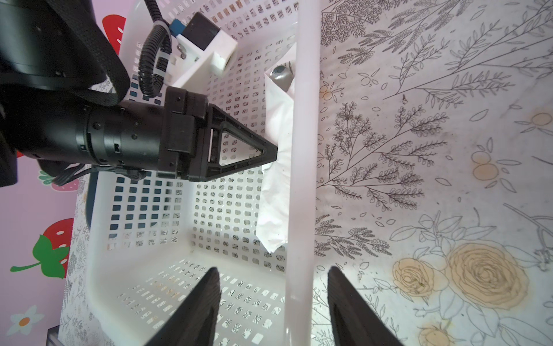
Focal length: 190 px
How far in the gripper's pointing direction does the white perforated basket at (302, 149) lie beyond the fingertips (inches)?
Roughly 1.7in.
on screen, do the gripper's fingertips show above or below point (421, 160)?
Below.
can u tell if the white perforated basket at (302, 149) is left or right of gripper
Right.
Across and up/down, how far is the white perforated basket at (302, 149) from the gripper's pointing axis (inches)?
Right by 0.7in / up by 1.8in.
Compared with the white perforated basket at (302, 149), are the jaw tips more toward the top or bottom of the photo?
Bottom.
